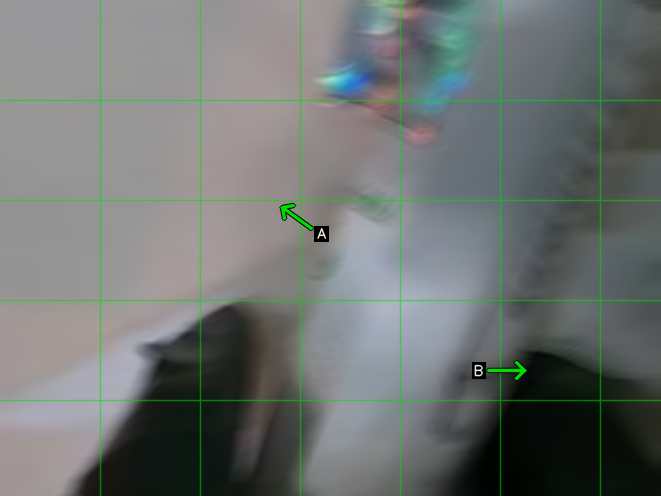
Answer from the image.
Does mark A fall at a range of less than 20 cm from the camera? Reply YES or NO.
YES
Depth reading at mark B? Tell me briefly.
7.8 cm.
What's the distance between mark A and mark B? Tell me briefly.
~3.9 cm
